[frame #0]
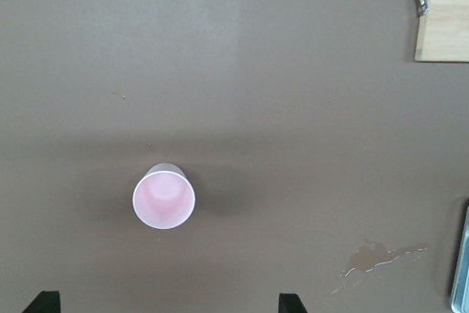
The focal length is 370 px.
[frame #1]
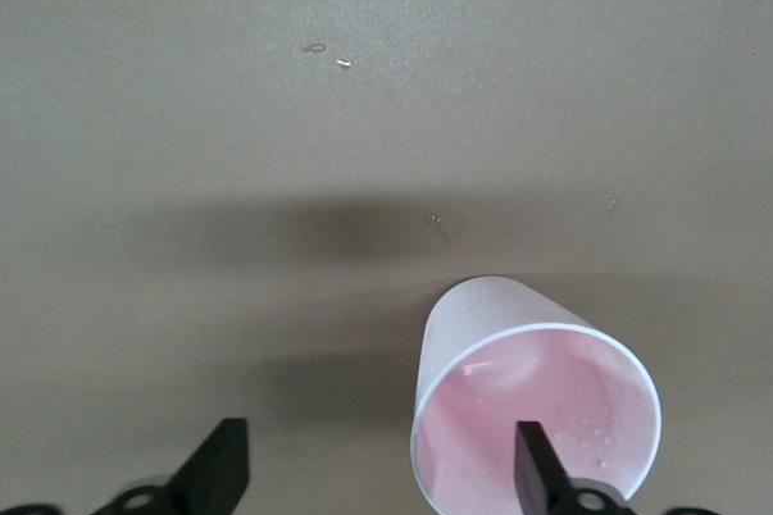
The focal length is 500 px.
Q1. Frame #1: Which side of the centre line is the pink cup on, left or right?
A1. right

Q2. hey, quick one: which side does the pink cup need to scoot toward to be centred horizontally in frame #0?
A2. right

